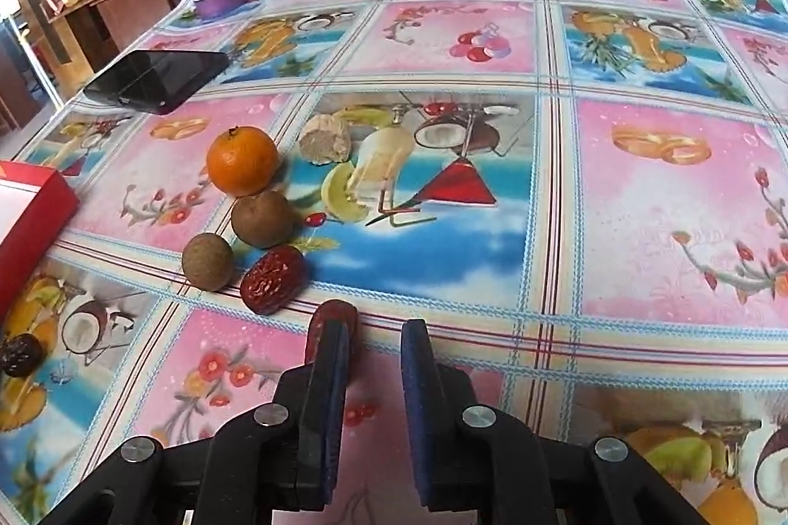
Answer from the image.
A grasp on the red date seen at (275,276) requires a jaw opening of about 18 mm.
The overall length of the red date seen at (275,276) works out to 28 mm.
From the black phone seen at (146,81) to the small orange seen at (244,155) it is 211 mm.
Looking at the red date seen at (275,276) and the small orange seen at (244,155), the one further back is the small orange.
